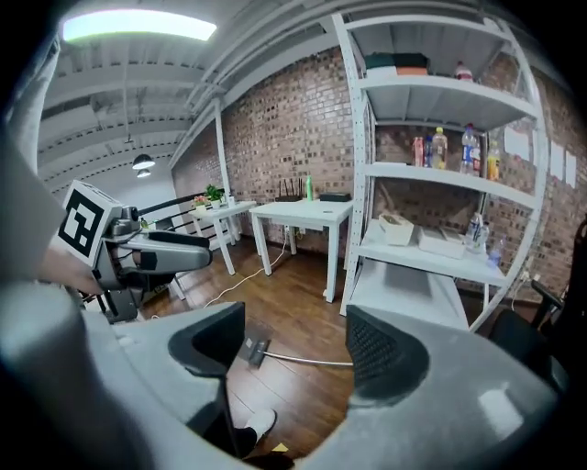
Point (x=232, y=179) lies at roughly 213.6 centimetres from the camera.
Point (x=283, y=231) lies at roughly 187.9 centimetres from the camera.
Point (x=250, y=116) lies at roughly 146.7 centimetres from the camera.
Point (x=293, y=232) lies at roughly 174.1 centimetres from the camera.
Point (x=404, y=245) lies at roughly 64.2 centimetres from the camera.
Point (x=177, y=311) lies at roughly 97.8 centimetres from the camera.
